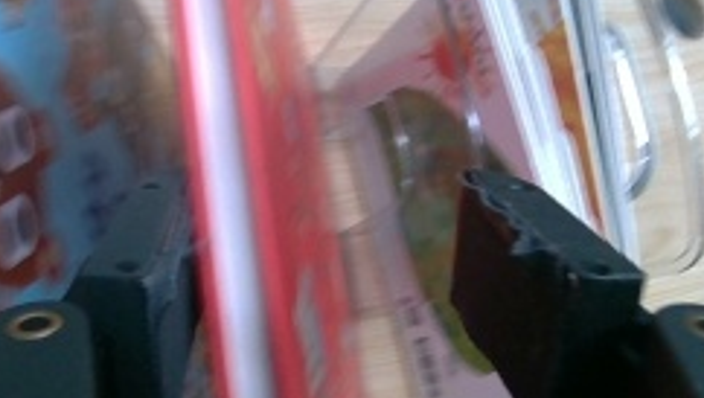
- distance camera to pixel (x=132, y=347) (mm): 71
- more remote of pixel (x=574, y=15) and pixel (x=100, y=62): pixel (x=574, y=15)
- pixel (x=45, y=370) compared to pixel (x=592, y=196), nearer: pixel (x=45, y=370)
